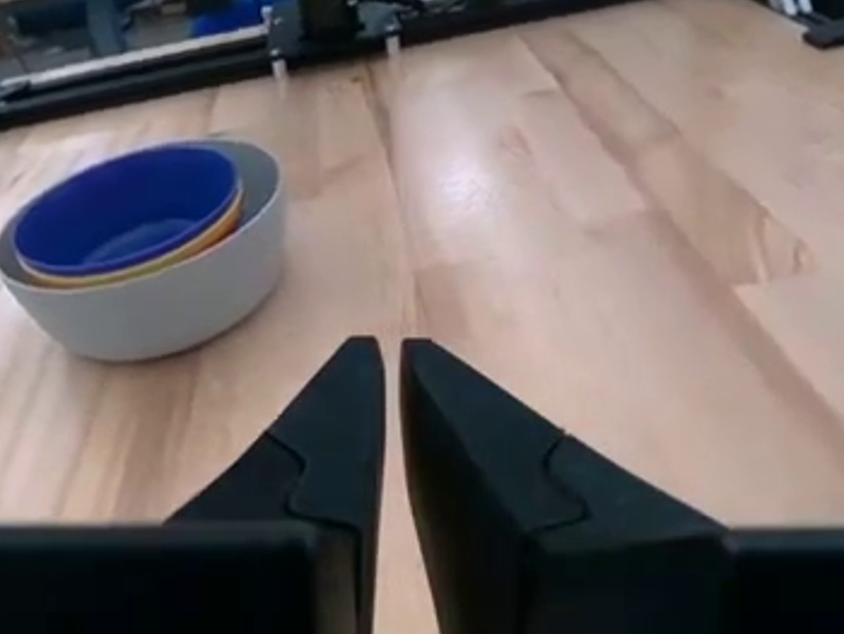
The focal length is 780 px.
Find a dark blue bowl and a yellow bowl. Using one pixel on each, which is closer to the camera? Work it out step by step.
Dark blue bowl: pixel (136, 203), depth ≈ 46.3 cm
Yellow bowl: pixel (223, 227), depth ≈ 38.9 cm
Comparison: 38.9 < 46.3
Answer: yellow bowl
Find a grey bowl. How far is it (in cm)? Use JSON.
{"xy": [141, 319], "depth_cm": 37.7}
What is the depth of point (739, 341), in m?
0.339
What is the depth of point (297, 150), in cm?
59.5
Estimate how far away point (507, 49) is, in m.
0.703
